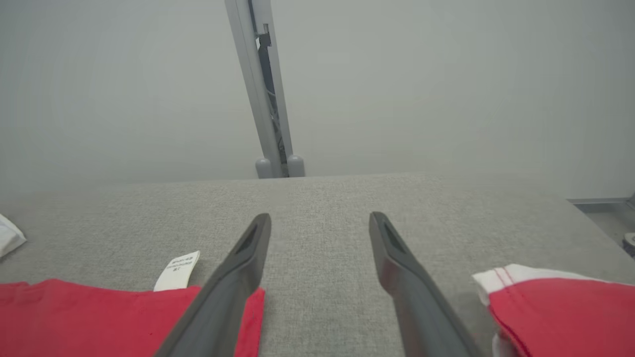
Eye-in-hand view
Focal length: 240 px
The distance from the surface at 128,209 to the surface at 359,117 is 43.6 cm.
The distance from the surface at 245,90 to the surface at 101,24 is 28.3 cm.
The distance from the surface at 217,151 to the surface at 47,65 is 37.4 cm.
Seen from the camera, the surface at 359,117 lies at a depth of 52.3 cm.
